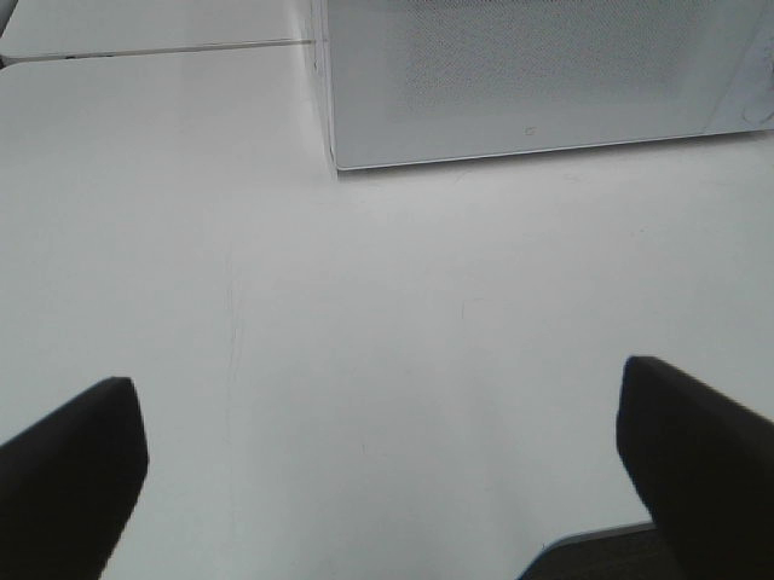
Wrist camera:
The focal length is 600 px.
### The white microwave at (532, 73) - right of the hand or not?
yes

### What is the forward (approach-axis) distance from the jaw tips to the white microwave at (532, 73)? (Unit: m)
0.399 m

